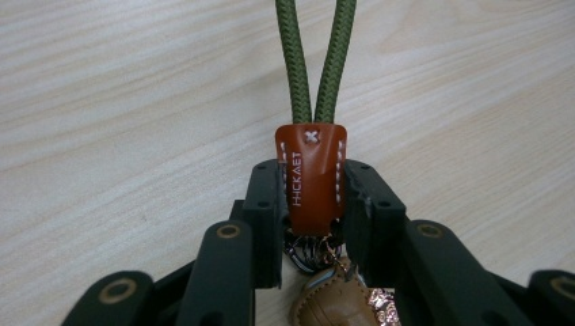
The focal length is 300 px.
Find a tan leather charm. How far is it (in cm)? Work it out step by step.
Pixel: (309, 143)
Endpoints: (311, 124), (311, 235)
Apparent size = 235 - 124 = 111 px
True size ≈ 3.7 cm
Depth = focal length × true size / apparent size = 300 × 3.7 / 111 = 10.0 cm
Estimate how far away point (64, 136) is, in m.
0.13
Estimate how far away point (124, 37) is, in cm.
14.2
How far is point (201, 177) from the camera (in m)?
0.13
